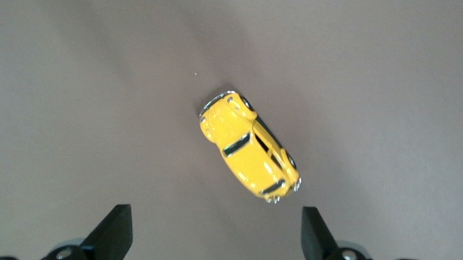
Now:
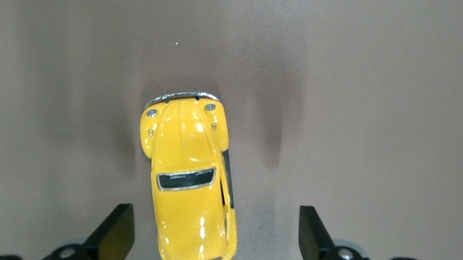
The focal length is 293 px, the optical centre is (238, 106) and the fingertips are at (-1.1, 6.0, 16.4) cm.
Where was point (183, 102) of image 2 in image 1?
[215, 104]
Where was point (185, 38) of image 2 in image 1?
[199, 68]
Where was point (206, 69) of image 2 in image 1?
[219, 78]
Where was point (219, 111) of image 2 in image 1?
[236, 99]
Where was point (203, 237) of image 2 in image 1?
[266, 171]
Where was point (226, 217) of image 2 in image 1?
[274, 155]
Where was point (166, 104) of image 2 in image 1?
[207, 110]
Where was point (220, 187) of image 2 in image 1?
[258, 140]
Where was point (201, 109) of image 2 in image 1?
[226, 103]
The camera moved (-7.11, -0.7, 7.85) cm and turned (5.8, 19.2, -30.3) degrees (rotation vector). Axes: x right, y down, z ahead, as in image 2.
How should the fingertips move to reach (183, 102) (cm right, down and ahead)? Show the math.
Match in image 1: (215, 104)
Lens distortion: small
Corrected for the turn = (215, 104) rotated by (-5.8, -19.2, 30.3) degrees = (111, 94)
Shift in x = 111 − 183 = -72 px
Pixels from centre = 111 − 238 = -127 px
Depth = (focal length × move right − pixels from centre × move ahead) / shift = (293 × (-7.11) − (-127) × 7.85) / (-72) = (-2083.23 − (-996.95)) / (-72) = -1086.28 / (-72) = 15.1 cm
Right of the camera = (x − centre x) × depth / focal length = (183 − 238) × 15.1 / 293 = -2.8 cm
Down from the camera = (y − centre y) × depth / focal length = (102 − 106) × 15.1 / 293 = -0.2 cm
From the fingertips = (right, down, depth) − fingertips = (-2.8, -0.2, 15.1) − (-1.1, 6.0, 16.4) = (-1.7, -6.2, -1.3) cm
Would closing now pinch that exact spot? no
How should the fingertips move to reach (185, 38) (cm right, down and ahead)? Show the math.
Match in image 1: (199, 68)
Lens distortion: small
Corrected for the turn = (199, 68) rotated by (-5.8, -19.2, 30.3) degrees = (116, 52)
Shift in x = 116 − 185 = -69 px
Pixels from centre = 116 − 238 = -122 px
Depth = (focal length × move right − pixels from centre × move ahead) / shift = (293 × (-7.11) − (-122) × 7.85) / (-69) = (-2083.23 − (-957.7)) / (-69) = -1125.53 / (-69) = 16.3 cm
Right of the camera = (x − centre x) × depth / focal length = (185 − 238) × 16.3 / 293 = -2.9 cm
Down from the camera = (y − centre y) × depth / focal length = (38 − 106) × 16.3 / 293 = -3.8 cm
From the fingertips = (right, down, depth) − fingertips = (-2.9, -3.8, 16.3) − (-1.1, 6.0, 16.4) = (-1.8, -9.8, -0.1) cm
Would closing now pinch that exact spot? no
